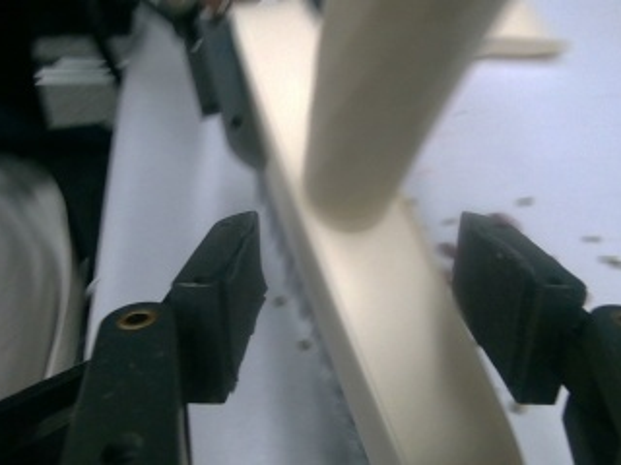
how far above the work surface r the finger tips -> The tips are 95mm up.
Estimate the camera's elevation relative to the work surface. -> The camera is at 192mm.
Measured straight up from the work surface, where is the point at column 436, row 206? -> Its height is 0mm.
